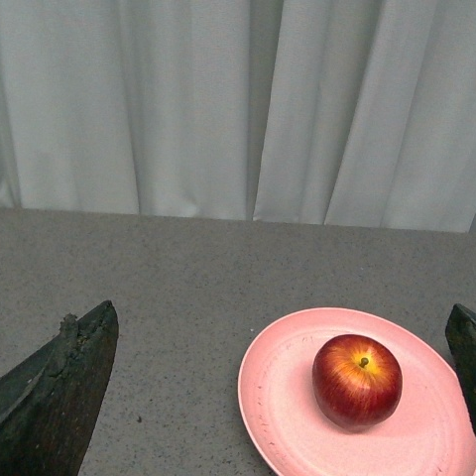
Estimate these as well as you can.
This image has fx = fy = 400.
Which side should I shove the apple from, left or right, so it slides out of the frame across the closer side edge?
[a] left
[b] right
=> [a]
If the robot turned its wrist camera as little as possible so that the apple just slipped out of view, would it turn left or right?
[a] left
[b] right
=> [a]
